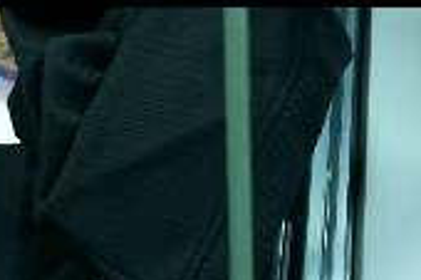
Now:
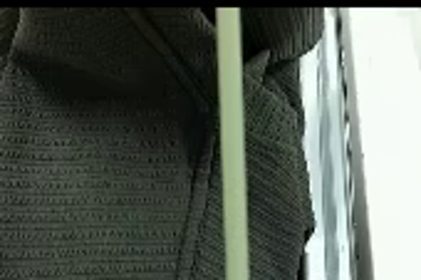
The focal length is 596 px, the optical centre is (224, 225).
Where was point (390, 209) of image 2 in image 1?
[386, 93]
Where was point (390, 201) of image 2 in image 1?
[387, 87]
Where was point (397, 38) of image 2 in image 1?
out of view
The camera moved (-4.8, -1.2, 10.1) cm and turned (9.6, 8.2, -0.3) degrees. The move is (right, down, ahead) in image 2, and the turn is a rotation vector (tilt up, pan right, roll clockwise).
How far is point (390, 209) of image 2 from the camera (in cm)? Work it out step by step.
Same point in image 1: (386, 93)
Lens distortion: small
Without the rotation = (386, 93) rotated by (-9.6, -8.2, 0.3) degrees = (295, 198)
Parallax in x = 295 - 390 = -95 px
Pixels from centre = 295 - 224 = 71 px
Depth = (focal length × move right - pixels from centre × move ahead) / parallax = (596 × (-4.8) - 71 × 10.1) / (-95) = (-2860.8 - 717.1) / (-95) = -3577.9 / (-95) = 37.7 cm
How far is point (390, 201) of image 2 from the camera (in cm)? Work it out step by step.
Same point in image 1: (387, 87)
Lens distortion: small
Without the rotation = (387, 87) rotated by (-9.6, -8.2, 0.3) degrees = (296, 192)
Parallax in x = 296 - 390 = -94 px
Pixels from centre = 296 - 224 = 72 px
Depth = (focal length × move right - pixels from centre × move ahead) / parallax = (596 × (-4.8) - 72 × 10.1) / (-94) = (-2860.8 - 727.2) / (-94) = -3588 / (-94) = 38.2 cm
